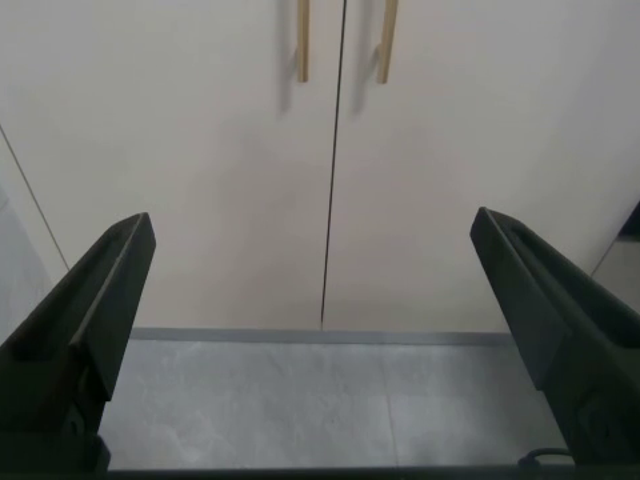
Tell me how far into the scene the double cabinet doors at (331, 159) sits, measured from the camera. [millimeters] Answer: 537 mm or so.
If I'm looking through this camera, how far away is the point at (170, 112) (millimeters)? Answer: Maybe 486 mm.
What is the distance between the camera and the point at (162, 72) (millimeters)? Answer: Roughly 455 mm from the viewpoint.
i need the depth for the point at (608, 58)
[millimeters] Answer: Approximately 468 mm.
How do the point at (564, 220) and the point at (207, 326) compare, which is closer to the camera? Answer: Pretty sure it's the point at (564, 220).
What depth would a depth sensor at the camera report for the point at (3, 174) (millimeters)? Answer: That's 536 mm.
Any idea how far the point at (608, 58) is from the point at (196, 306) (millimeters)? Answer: 642 mm or so.
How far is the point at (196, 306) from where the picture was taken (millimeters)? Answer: Its depth is about 728 mm.
